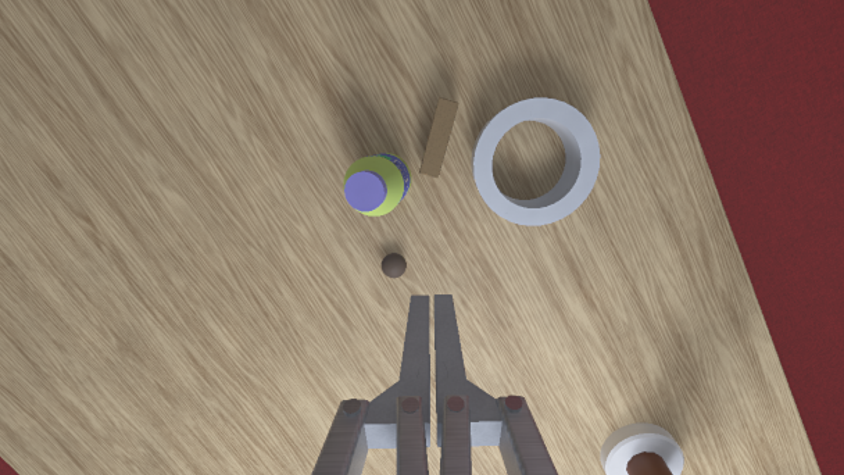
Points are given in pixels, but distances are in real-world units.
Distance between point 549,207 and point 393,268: 16 centimeters
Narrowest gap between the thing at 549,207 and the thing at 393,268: 10 centimeters
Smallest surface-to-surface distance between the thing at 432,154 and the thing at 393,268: 9 centimeters
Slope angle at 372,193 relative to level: 0°
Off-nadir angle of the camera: 15°
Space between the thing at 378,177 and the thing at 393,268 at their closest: 5 centimeters
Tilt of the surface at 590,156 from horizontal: 0°
